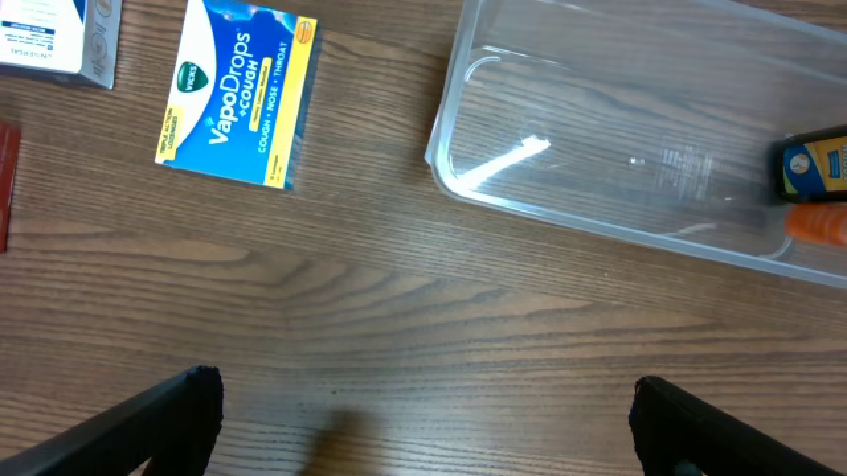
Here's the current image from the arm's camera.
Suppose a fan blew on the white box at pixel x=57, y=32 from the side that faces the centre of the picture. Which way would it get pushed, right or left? Left
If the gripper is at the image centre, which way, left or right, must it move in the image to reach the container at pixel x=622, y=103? Right
